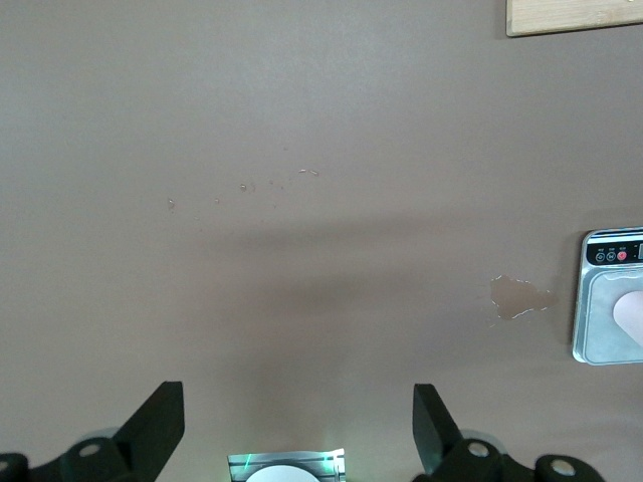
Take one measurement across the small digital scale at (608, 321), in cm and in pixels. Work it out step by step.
Physical span ≈ 19.6 cm
Edge pixels: (607, 230), (607, 364)
Span in the image = 364 - 230 = 134 px
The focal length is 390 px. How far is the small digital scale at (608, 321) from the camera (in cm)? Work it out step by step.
Depth = focal length × physical span / span in the image = 390 × 19.6 / 134 = 57.0 cm
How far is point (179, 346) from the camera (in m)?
0.588
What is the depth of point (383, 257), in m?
0.548
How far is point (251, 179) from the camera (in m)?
0.519
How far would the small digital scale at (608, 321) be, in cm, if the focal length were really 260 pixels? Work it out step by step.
Depth = focal length × physical span / span in the image = 260 × 19.6 / 134 = 38.0 cm
